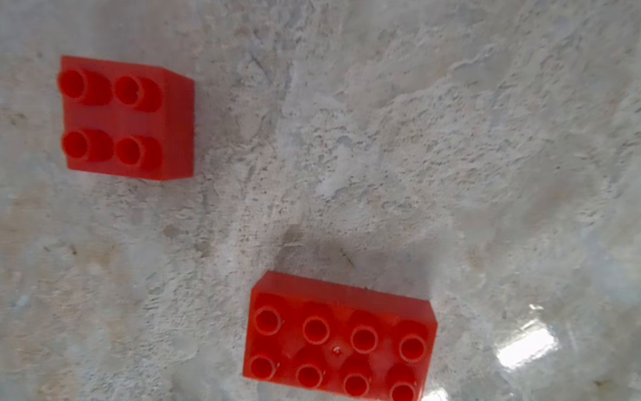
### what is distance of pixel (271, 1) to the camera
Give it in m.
Depth: 0.133 metres.

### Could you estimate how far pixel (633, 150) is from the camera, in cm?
I'd say 11.7 centimetres.

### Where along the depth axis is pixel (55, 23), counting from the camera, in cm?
Its depth is about 14.7 centimetres.

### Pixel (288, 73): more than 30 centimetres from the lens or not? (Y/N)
N

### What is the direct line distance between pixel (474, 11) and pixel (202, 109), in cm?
Close to 9.8 centimetres.

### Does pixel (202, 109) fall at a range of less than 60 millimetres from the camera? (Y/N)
N

